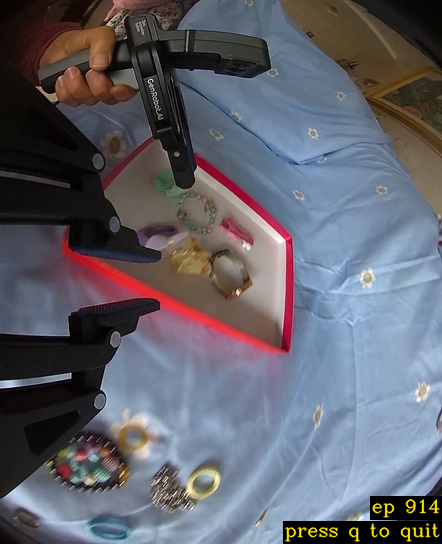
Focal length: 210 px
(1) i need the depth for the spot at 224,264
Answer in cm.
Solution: 26.5 cm
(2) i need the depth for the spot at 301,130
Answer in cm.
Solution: 60.9 cm
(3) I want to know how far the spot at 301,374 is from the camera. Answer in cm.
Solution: 27.5 cm
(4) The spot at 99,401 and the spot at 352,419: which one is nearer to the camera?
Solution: The spot at 99,401
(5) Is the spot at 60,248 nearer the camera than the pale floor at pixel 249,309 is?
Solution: Yes
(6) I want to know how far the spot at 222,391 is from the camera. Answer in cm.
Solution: 19.7 cm
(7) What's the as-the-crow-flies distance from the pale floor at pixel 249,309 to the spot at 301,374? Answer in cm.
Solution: 14.3 cm
